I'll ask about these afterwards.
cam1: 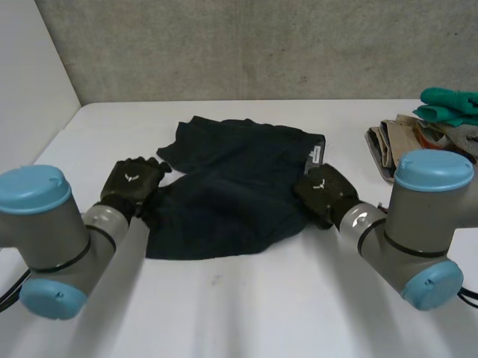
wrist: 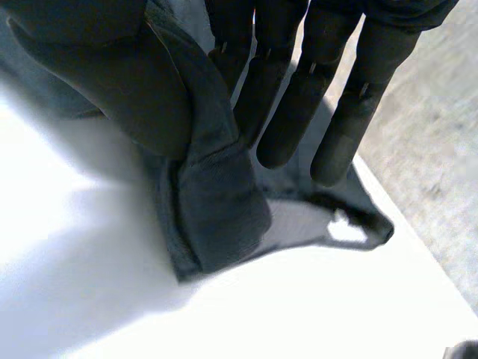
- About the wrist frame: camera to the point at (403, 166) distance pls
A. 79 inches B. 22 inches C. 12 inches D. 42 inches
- B
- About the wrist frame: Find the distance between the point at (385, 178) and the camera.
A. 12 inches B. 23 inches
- B
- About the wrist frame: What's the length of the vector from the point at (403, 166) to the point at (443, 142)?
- 3 inches.
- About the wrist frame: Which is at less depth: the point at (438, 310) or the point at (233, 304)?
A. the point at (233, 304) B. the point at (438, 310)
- A
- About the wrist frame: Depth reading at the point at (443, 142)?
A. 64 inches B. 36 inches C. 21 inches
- C
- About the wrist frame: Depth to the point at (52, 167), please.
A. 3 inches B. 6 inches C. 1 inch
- B
